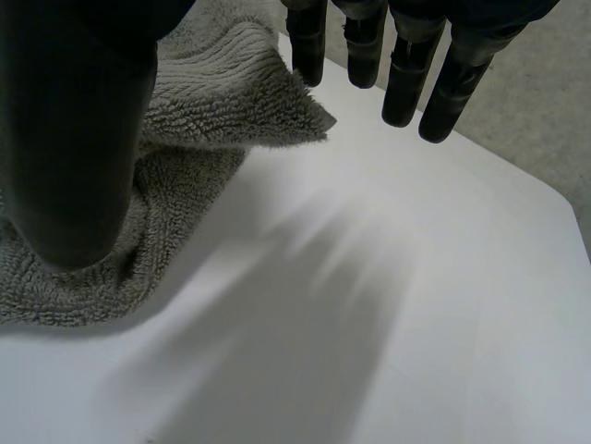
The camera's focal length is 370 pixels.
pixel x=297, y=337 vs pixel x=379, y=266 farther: Pixel x=379, y=266.
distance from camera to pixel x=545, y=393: 26.9 cm.
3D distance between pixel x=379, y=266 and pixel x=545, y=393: 15.1 cm.
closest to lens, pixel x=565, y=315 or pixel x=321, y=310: Pixel x=321, y=310.
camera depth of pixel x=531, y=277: 37.2 cm.
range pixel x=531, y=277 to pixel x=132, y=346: 37.8 cm.
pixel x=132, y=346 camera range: 18.8 cm.
